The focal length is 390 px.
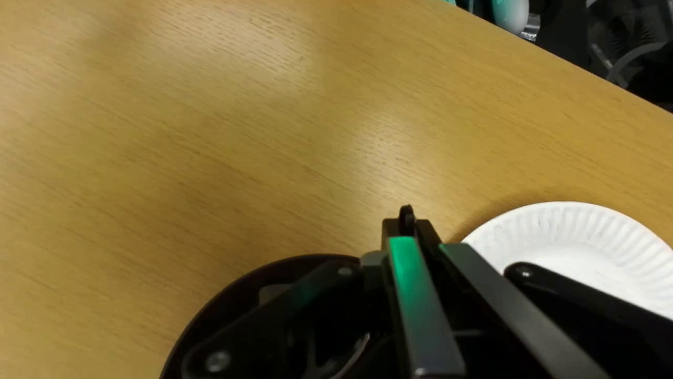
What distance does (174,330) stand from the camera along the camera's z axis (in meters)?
0.26

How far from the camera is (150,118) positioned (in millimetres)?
277

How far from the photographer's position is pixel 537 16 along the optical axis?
492mm

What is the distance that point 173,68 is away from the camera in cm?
28.4

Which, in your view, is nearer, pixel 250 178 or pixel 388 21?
pixel 250 178

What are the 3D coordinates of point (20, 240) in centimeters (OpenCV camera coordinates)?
(-21.0, 3.2, 25.5)

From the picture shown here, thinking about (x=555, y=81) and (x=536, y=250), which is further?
(x=555, y=81)

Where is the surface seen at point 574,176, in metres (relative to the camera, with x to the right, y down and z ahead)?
(0.187, -0.012, 0.305)

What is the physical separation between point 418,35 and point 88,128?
0.837ft

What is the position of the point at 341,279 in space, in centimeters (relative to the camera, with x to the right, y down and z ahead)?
(0.1, 2.6, 11.3)

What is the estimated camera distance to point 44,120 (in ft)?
0.88

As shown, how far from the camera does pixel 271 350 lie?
0.09m

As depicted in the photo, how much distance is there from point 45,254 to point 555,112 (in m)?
0.39

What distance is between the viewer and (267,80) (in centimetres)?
29.0

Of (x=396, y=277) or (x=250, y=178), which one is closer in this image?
(x=396, y=277)

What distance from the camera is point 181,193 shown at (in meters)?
0.27

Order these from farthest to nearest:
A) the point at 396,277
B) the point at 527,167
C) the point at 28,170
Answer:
1. the point at 527,167
2. the point at 28,170
3. the point at 396,277

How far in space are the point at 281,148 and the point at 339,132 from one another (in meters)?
0.04

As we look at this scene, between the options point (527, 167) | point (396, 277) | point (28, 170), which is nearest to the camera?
point (396, 277)

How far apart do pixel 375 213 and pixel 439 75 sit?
12.2cm

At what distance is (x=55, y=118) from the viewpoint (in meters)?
0.27

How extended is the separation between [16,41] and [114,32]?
66 mm

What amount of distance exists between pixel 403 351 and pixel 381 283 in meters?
0.04
